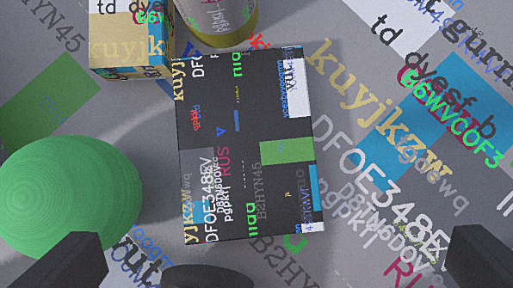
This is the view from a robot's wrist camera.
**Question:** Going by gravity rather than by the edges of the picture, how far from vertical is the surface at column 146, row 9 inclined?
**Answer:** Roughly 90°.

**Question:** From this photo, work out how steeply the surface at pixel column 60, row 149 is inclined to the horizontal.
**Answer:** Roughly 48°.

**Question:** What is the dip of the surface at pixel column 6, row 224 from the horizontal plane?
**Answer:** Roughly 25°.

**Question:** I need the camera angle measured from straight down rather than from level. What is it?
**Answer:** Roughly 10°.

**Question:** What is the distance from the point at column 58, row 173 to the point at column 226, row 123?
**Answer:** Roughly 0.072 m.

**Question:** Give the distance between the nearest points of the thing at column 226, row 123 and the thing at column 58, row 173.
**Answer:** Roughly 0.018 m.

